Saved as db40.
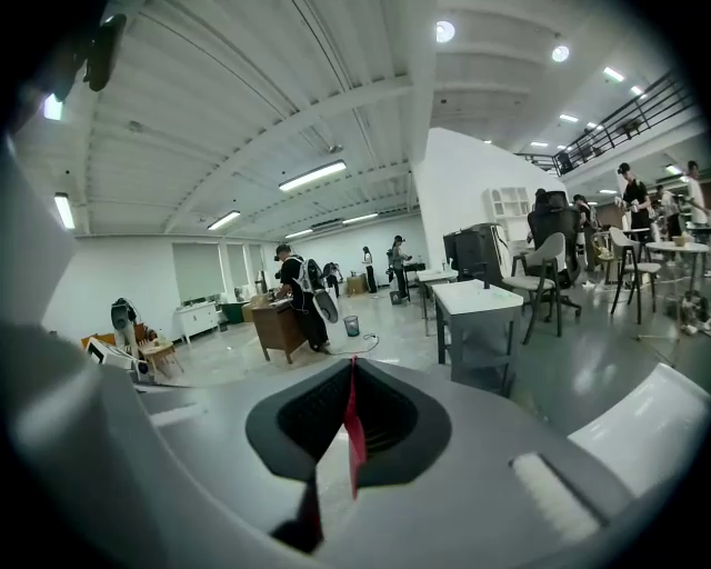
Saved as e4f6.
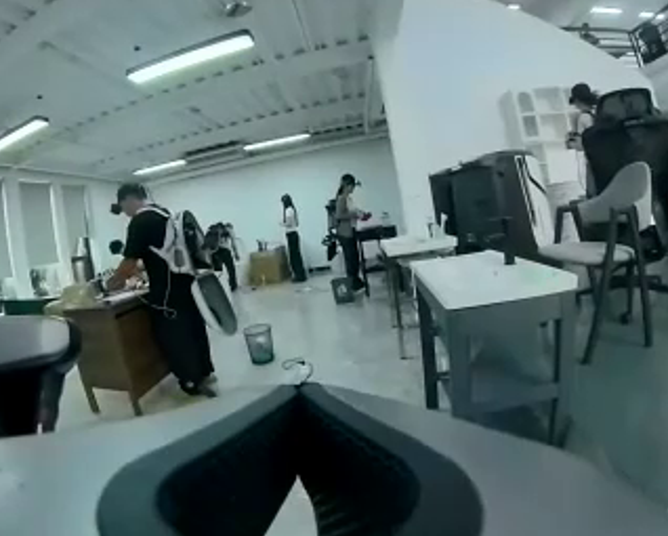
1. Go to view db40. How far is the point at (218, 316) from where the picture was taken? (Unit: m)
3.85 m
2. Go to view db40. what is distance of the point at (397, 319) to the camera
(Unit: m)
2.85 m
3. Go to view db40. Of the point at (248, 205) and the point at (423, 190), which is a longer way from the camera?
The point at (248, 205)
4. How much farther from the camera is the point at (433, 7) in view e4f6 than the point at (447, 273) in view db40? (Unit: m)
1.07 m
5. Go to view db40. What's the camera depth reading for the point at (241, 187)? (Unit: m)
2.54 m
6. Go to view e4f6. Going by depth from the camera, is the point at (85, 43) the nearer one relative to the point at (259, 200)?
Yes
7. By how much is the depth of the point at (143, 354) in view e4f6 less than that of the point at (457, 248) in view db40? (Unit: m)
0.55 m
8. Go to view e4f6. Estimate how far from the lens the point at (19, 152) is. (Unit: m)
3.15 m
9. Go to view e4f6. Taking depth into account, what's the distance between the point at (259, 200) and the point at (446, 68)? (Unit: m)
3.27 m
